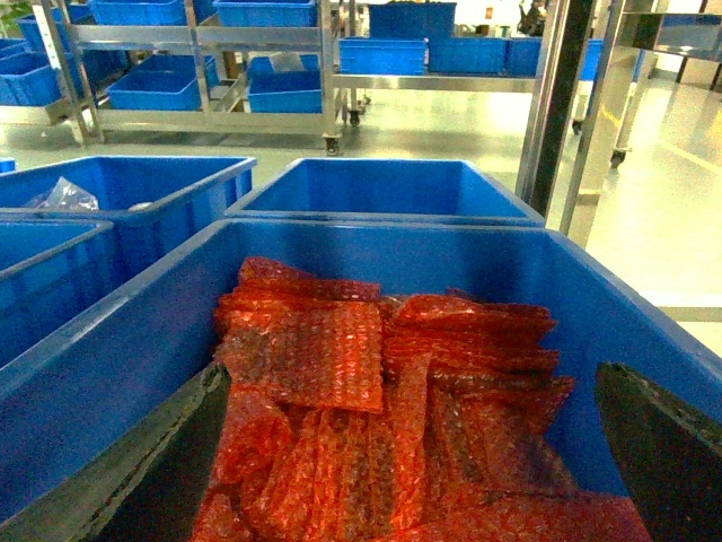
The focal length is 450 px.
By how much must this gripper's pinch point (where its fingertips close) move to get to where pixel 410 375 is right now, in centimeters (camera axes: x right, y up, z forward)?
(2.1, -4.7, 23.2)

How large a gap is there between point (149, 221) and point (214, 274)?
0.153 m

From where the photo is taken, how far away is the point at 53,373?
0.219 metres

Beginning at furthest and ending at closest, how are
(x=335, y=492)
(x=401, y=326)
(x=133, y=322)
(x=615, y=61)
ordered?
(x=615, y=61), (x=401, y=326), (x=133, y=322), (x=335, y=492)

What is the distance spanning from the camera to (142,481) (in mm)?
68

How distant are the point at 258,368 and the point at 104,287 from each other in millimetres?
225

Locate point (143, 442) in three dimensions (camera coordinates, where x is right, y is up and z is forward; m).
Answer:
(-0.037, -0.026, 0.074)

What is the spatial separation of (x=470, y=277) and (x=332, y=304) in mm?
157

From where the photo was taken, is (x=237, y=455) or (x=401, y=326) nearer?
(x=237, y=455)

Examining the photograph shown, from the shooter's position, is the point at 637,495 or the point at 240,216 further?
the point at 240,216

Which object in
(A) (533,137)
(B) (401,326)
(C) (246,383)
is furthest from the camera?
(A) (533,137)

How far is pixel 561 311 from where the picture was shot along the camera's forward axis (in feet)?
1.286

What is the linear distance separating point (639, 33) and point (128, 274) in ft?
2.352

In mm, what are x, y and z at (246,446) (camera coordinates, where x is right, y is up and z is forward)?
(-71, -96, 261)

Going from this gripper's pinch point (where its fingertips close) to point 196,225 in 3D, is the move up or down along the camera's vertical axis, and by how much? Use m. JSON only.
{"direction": "up", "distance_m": 0.103}

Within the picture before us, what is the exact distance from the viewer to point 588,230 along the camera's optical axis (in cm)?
75.3

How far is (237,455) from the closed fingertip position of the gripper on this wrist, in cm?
19.4

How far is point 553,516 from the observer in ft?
0.722

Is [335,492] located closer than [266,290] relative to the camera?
Yes

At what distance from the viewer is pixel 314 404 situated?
30.5 cm

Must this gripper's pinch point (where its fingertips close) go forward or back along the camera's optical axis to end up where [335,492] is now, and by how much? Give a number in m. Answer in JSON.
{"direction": "forward", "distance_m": 0.147}

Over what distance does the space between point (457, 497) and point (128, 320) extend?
22.1cm

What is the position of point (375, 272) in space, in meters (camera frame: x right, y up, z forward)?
(0.006, 0.008, 0.481)

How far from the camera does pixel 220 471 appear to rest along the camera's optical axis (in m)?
0.250

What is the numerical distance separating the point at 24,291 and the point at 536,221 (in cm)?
47.3

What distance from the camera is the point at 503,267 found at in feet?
1.550

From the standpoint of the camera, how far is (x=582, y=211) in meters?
0.737
